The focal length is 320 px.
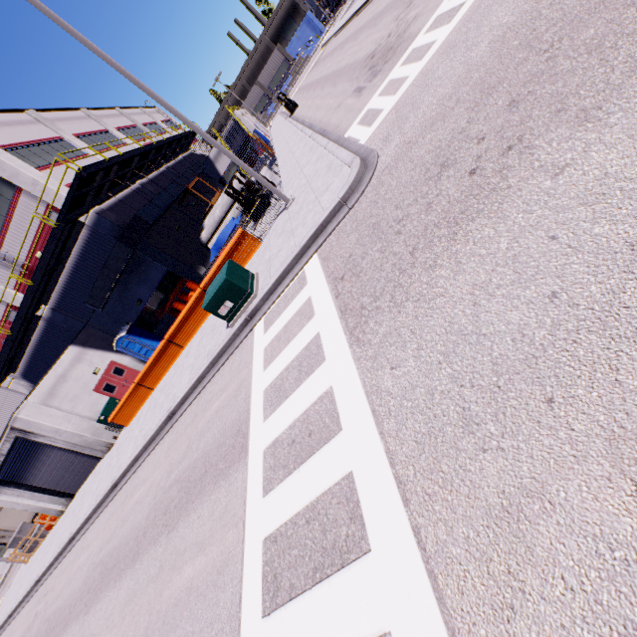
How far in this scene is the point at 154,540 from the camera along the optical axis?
24.4ft

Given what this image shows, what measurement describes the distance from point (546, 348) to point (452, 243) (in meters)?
2.05

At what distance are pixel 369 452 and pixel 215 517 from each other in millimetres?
3811

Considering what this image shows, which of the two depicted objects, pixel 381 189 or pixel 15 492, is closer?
pixel 381 189

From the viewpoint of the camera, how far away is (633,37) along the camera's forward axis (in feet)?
11.8

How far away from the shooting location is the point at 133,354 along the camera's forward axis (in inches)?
885

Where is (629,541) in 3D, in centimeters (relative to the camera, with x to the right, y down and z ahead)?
(182, 131, 186)

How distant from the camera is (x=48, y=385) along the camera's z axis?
18141 mm

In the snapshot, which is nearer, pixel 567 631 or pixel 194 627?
pixel 567 631

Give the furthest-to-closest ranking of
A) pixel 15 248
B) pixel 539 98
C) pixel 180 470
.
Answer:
pixel 15 248, pixel 180 470, pixel 539 98

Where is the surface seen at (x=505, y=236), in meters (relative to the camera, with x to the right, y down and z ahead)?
(2.15, -0.95, 3.67)

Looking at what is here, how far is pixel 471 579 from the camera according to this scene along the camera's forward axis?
2363 millimetres

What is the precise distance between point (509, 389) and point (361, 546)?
2.11 m

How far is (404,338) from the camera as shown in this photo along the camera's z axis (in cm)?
415

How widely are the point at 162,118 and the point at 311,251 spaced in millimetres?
51595

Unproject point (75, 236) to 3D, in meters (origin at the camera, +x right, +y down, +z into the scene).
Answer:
(-14.71, -4.96, 19.25)

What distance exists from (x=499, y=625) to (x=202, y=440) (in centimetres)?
743

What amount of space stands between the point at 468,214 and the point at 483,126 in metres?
1.88

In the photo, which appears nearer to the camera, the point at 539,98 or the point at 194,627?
the point at 539,98

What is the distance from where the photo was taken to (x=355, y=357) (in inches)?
188

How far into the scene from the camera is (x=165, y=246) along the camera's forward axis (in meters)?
21.1

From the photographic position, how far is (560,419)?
2.41 m

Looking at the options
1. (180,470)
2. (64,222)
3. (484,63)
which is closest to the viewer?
(484,63)
